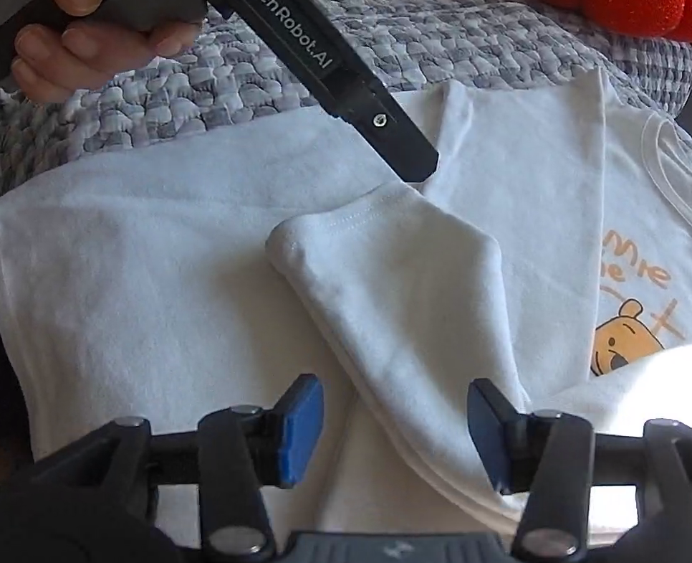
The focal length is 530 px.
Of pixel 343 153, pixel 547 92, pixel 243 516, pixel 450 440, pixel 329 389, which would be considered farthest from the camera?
pixel 547 92

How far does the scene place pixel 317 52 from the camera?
149mm

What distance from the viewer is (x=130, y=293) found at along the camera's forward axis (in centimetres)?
21.7

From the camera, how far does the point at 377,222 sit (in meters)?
0.25

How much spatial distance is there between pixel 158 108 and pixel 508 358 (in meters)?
0.25

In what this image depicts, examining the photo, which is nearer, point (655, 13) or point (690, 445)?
point (690, 445)

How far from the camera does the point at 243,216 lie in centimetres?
25.3

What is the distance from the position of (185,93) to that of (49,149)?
9.5 centimetres

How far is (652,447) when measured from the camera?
75 millimetres

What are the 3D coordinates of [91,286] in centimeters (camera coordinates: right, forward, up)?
(-11.4, 21.9, -0.3)

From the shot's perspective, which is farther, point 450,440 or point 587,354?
point 587,354

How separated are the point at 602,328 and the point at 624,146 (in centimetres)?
17.4

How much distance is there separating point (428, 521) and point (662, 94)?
0.66m

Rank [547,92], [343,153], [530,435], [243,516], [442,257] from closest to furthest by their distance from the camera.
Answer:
[243,516] < [530,435] < [442,257] < [343,153] < [547,92]

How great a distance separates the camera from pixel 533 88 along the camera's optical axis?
1.269 ft

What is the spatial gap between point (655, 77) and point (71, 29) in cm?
67.6

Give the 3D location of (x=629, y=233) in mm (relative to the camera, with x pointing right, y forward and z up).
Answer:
(169, 287, 28)

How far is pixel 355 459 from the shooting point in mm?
185

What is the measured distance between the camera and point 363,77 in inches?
6.14

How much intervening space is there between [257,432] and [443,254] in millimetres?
148

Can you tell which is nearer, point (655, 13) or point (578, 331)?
point (578, 331)

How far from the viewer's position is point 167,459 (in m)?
0.09

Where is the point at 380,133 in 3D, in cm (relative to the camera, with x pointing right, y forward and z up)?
(1.1, 17.8, 5.1)
